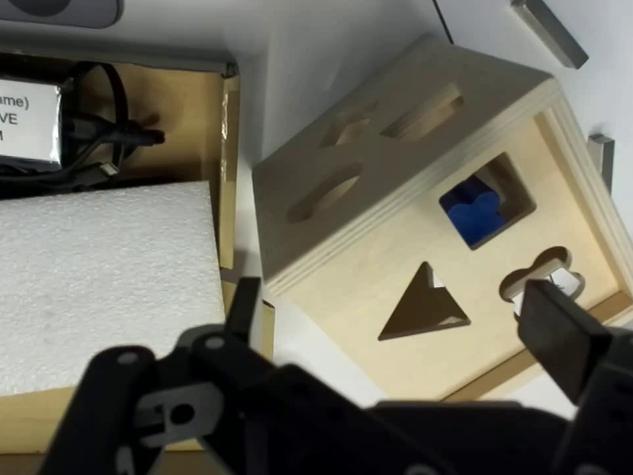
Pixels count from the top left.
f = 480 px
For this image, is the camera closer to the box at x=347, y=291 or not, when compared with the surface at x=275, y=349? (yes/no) Yes
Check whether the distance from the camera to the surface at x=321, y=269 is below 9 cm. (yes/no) No
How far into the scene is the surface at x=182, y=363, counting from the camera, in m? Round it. 0.11 m
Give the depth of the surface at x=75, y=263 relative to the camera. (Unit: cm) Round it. 28 cm
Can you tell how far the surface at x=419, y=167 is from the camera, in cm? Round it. 20 cm
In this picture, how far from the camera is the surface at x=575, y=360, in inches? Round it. 5 in
